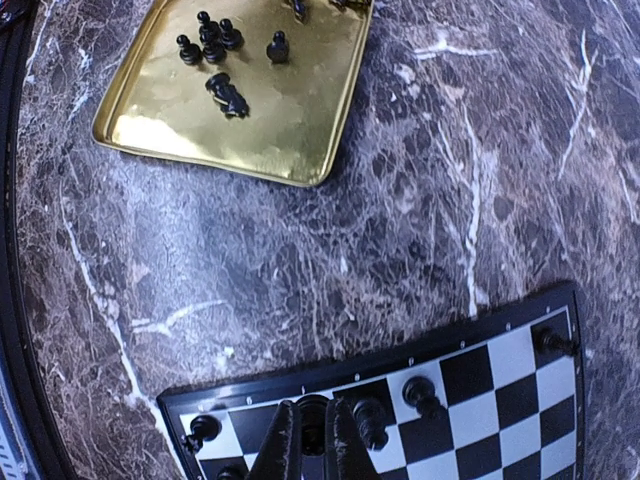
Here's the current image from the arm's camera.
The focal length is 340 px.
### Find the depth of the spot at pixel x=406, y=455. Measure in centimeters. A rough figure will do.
17cm

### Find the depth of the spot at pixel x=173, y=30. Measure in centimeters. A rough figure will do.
22cm

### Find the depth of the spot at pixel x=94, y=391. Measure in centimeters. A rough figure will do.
20cm

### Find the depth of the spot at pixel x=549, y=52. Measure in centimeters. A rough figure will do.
21cm

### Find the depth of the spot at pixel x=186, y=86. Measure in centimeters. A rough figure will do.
21cm

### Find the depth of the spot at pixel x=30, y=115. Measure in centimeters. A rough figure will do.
22cm

